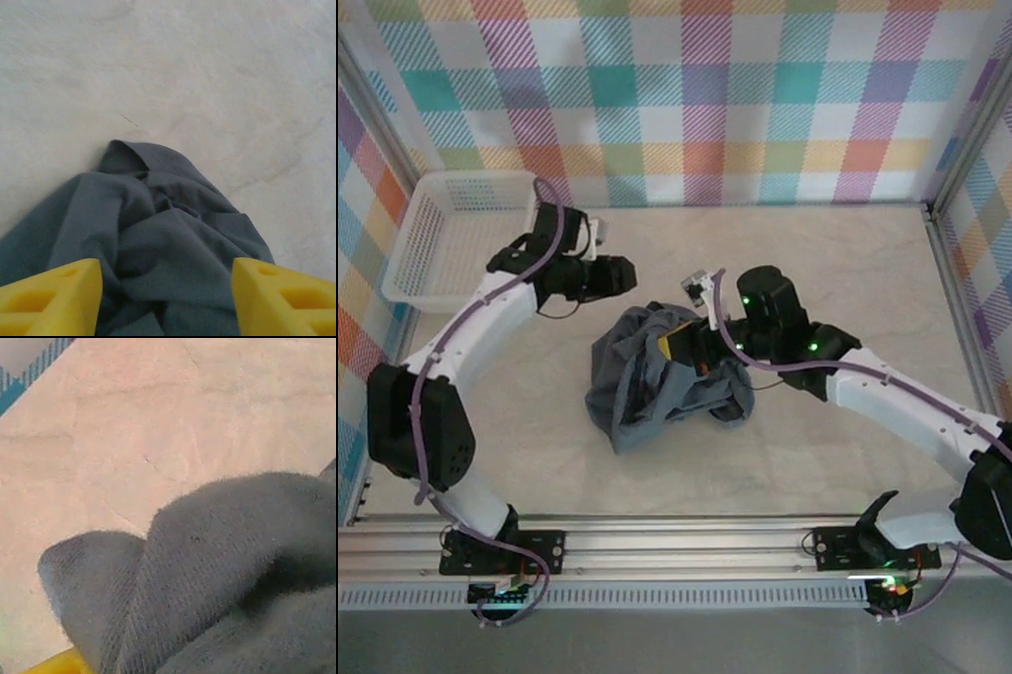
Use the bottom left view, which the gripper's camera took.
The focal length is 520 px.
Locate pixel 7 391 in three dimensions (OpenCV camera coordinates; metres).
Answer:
(-0.212, -0.151, 0.661)

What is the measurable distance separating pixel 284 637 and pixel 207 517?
0.020 meters

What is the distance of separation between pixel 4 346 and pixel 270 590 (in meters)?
0.624

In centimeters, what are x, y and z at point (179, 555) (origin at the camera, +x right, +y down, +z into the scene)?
(0.1, 0.7, 7.5)

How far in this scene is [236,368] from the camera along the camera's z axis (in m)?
0.454

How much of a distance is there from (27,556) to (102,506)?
89mm

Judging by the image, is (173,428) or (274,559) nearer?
(274,559)

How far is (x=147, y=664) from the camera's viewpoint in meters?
0.069

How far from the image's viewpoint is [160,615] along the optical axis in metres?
0.071

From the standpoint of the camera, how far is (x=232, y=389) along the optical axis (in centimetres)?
44.7

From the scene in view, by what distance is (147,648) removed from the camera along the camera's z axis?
69 mm

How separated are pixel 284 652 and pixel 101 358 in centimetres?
53.4

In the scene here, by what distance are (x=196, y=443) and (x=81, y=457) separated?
0.415 ft

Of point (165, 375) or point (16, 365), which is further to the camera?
point (16, 365)

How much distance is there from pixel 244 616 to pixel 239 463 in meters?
0.340

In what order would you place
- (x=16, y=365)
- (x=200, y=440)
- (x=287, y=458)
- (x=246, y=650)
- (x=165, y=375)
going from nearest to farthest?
(x=246, y=650) → (x=287, y=458) → (x=200, y=440) → (x=165, y=375) → (x=16, y=365)

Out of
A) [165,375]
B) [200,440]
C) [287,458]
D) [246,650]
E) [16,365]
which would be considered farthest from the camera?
[16,365]

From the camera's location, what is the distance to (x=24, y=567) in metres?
0.474

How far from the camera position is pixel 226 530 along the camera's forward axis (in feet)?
0.256

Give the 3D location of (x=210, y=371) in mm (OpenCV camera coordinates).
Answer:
(38, -121, 469)

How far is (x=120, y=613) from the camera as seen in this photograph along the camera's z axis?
74 millimetres

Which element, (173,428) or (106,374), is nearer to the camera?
(173,428)

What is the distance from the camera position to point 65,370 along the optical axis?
1.936ft
